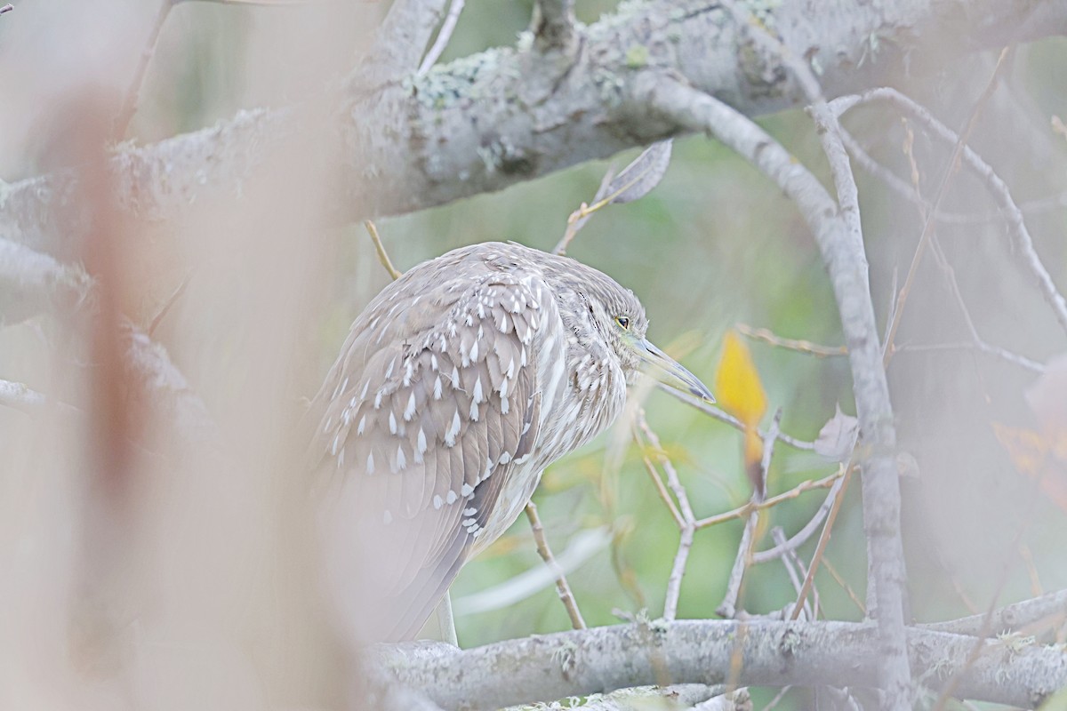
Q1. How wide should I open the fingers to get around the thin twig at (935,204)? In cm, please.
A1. 0.4

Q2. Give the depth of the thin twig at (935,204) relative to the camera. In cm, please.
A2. 96.4

